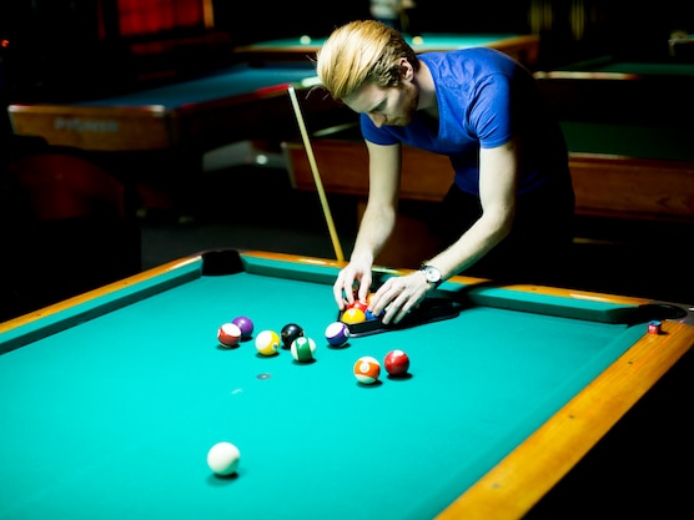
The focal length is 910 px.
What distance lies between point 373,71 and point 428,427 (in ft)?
2.84

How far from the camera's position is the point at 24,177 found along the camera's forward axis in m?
3.45

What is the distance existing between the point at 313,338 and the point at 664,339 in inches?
27.8

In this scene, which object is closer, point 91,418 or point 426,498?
point 426,498

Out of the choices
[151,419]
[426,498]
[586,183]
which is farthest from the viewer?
[586,183]

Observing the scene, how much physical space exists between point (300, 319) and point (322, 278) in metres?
0.28

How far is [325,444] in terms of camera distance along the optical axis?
1.43 m

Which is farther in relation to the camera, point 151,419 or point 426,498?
point 151,419

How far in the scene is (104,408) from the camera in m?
1.63

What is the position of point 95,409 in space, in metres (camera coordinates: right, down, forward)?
(-0.45, 0.27, 1.63)

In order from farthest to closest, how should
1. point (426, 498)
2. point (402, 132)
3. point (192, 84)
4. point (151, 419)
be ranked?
point (192, 84) > point (402, 132) > point (151, 419) > point (426, 498)

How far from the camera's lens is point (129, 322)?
2.10 meters

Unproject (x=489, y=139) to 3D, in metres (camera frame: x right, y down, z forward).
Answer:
(0.33, -0.28, 2.10)

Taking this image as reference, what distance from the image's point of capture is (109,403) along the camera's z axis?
5.42ft

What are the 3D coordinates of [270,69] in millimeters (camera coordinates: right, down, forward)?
(-569, -1416, 6746)

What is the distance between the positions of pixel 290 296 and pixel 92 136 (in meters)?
3.06

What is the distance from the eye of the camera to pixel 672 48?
6230 mm

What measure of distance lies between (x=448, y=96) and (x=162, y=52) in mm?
7000

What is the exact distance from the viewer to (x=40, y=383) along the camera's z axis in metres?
1.77

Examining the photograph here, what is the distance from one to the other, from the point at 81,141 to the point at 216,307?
3.14 meters

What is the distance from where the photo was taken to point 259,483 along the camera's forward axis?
4.34 feet

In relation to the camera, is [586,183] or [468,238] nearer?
[468,238]

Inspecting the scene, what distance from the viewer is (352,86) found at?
2018mm
